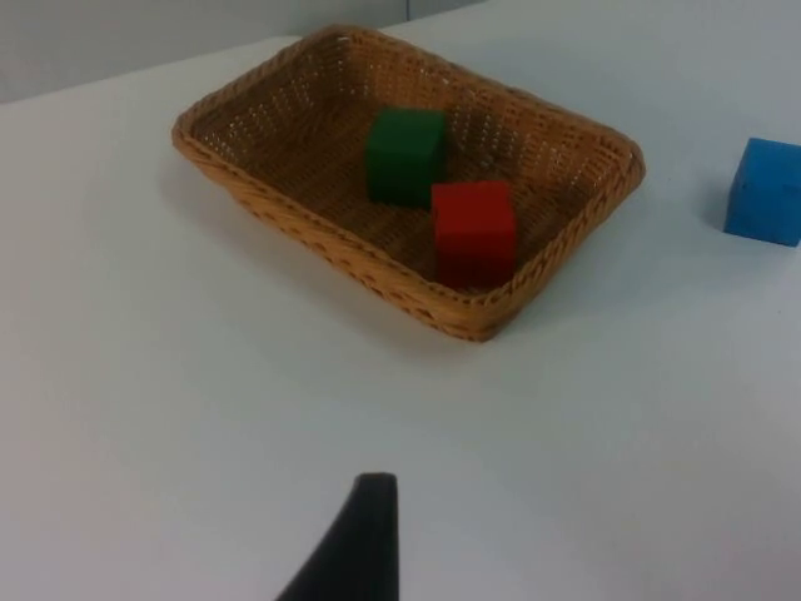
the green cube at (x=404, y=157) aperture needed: 5.8 centimeters
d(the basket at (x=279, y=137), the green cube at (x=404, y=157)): 13.4 centimeters
